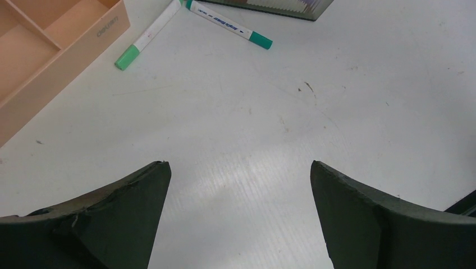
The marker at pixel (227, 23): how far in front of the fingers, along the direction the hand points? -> 23.7 cm
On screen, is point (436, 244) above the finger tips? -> no
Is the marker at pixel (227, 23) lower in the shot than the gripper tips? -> no
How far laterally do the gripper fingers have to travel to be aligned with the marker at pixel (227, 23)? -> 1.9 cm to the left
